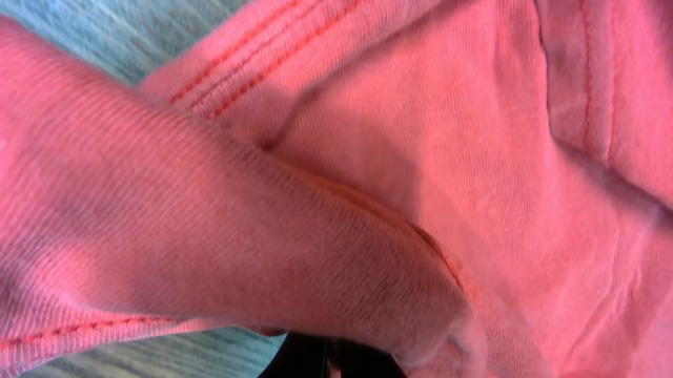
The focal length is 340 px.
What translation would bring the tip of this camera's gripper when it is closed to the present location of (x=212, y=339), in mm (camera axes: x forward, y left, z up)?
(2, 35, -9)

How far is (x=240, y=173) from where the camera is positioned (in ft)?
0.253

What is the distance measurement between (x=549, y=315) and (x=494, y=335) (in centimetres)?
2.6

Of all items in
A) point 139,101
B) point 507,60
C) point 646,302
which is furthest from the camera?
point 646,302

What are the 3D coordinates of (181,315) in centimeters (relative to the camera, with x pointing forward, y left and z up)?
(8.4, 3.9, -3.1)

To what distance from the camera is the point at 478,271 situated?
0.114 meters

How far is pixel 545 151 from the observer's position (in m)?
0.109

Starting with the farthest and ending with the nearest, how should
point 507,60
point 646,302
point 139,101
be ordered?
point 646,302, point 507,60, point 139,101

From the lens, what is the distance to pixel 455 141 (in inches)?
4.08

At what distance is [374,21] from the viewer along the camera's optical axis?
3.25 inches

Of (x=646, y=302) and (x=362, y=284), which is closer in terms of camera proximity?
(x=362, y=284)

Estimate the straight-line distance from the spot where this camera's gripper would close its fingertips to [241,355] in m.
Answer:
0.032

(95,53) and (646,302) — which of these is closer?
(95,53)

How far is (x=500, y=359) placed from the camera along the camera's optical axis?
0.420 feet

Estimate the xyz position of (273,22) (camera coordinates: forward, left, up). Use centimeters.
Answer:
(8.1, 1.5, 4.0)

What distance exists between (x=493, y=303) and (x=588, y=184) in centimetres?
5.4

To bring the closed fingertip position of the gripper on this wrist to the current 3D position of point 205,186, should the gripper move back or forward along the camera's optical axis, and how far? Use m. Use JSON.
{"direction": "back", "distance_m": 0.020}

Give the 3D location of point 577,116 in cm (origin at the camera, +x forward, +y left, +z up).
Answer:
(10.5, -7.5, 2.3)

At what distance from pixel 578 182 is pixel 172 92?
0.426ft

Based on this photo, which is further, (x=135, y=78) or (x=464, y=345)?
(x=464, y=345)

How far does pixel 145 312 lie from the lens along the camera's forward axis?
0.082 m

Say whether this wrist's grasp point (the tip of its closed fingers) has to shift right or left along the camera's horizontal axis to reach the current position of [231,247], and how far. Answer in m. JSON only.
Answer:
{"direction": "left", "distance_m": 0.023}

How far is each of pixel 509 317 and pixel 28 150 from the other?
146mm

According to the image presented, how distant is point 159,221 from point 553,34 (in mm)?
118

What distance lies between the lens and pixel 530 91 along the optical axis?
0.343ft

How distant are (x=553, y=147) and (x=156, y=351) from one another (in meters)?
0.134

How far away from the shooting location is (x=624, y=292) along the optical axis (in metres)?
0.142
